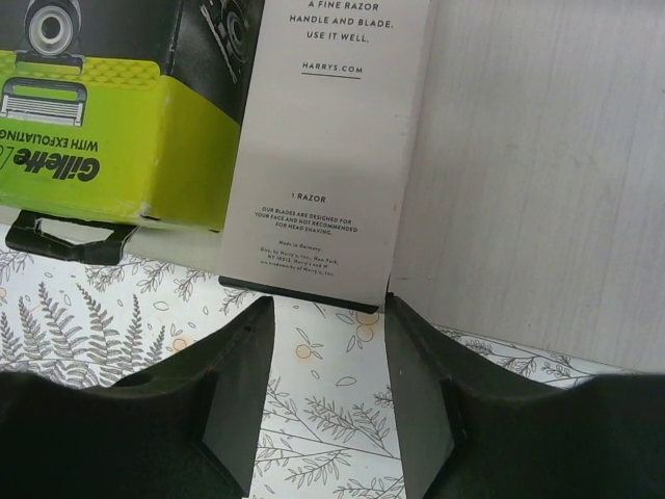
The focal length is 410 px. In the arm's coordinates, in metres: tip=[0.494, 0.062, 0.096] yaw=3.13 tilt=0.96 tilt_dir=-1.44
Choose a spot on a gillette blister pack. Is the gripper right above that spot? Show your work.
Gillette blister pack: at (123, 93)
Going straight down, the gripper lands at: (329, 306)
Error right in the image ≈ -0.057 m
Error up in the image ≈ 0.067 m
Image right, in the arm's axes = (cos(yaw), sin(yaw)) = (cos(3.13), sin(3.13)) = (-1.000, 0.012)
Image up, in the arm's axes = (-sin(yaw), cos(yaw)) = (-0.012, -1.000)
Move = error right × image right + error up × image up = -0.057 × (-1.000, 0.012) + 0.067 × (-0.012, -1.000) = (0.056, -0.068) m
New position = tip + move = (0.494, 0.062) + (0.056, -0.068) = (0.550, -0.006) m
Length of the move = √(0.056² + (-0.068)²) = 0.088 m
Lined up (within 0.02 m)? 0.088 ≥ 0.02, so no
